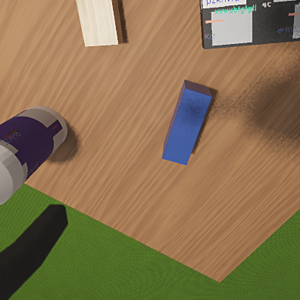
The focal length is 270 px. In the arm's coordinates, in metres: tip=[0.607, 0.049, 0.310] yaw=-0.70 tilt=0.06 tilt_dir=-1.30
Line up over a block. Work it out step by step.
Block: at (186, 122)
Where the gripper would land: (179, 80)
Gap right in the image: about 0.009 m
Gap up in the image: about -0.043 m
Image right, in the arm's axes = (cos(yaw), sin(yaw)) = (cos(-0.70), sin(-0.70)) = (0.765, -0.644)
Image up, in the arm's axes = (-sin(yaw), cos(yaw)) = (0.644, 0.765)
Move = gap right * image right + gap up * image up = 0.009 * (0.765, -0.644) + (-0.043) * (0.644, 0.765) = (-0.021, -0.039) m
Target = tip + move = (0.607, 0.049) + (-0.021, -0.039) = (0.586, 0.010) m
Distance to move = sqrt((-0.021)^2 + (-0.039)^2) = 0.044 m
Lined up already (within 0.02 m)? 0.044 >= 0.02, so no
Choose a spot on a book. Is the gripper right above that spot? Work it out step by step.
Book: at (255, 3)
Where the gripper would land: (179, 80)
Gap right in the image: about 0.089 m
Gap up in the image: about 0.102 m
Image right, in the arm's axes = (cos(yaw), sin(yaw)) = (cos(-0.70), sin(-0.70)) = (0.765, -0.644)
Image up, in the arm's axes = (-sin(yaw), cos(yaw)) = (0.644, 0.765)
Move = gap right * image right + gap up * image up = 0.089 * (0.765, -0.644) + 0.102 * (0.644, 0.765) = (0.134, 0.021) m
Target = tip + move = (0.607, 0.049) + (0.134, 0.021) = (0.741, 0.070) m
Distance to move = sqrt(0.134^2 + 0.021^2) = 0.136 m
Lined up (within 0.02 m)? 0.136 >= 0.02, so no
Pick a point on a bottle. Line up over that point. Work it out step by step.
Bottle: at (1, 161)
Where the gripper would land: (179, 80)
Gap right in the image: about -0.177 m
Gap up in the image: about -0.055 m
Image right, in the arm's axes = (cos(yaw), sin(yaw)) = (cos(-0.70), sin(-0.70)) = (0.765, -0.644)
Image up, in the arm's axes = (-sin(yaw), cos(yaw)) = (0.644, 0.765)
Move = gap right * image right + gap up * image up = -0.177 * (0.765, -0.644) + (-0.055) * (0.644, 0.765) = (-0.171, 0.072) m
Target = tip + move = (0.607, 0.049) + (-0.171, 0.072) = (0.436, 0.121) m
Distance to move = sqrt((-0.171)^2 + 0.072^2) = 0.186 m
Lined up already (within 0.02 m)? 0.186 >= 0.02, so no
